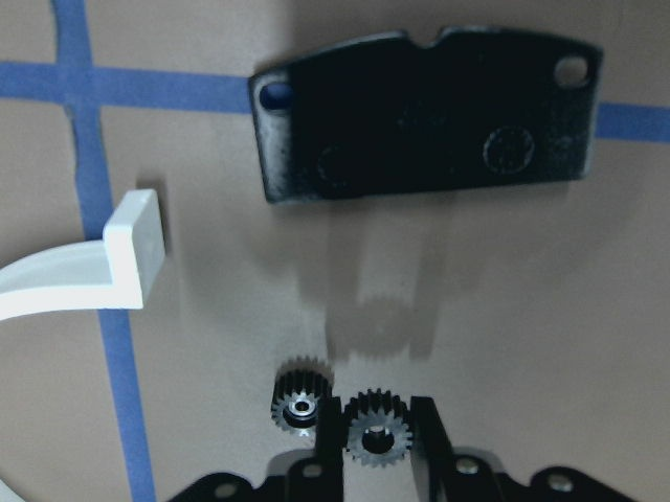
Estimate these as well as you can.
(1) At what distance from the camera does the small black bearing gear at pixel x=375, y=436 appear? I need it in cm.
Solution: 14.7 centimeters
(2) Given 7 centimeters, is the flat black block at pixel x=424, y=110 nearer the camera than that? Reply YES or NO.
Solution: NO
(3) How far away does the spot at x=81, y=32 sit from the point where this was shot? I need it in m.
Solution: 0.125 meters
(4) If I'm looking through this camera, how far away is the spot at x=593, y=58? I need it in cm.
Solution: 12.1 centimeters
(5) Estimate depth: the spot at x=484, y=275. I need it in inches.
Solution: 6.3 inches
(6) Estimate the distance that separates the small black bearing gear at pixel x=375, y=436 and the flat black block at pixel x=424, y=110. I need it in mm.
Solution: 95 millimeters
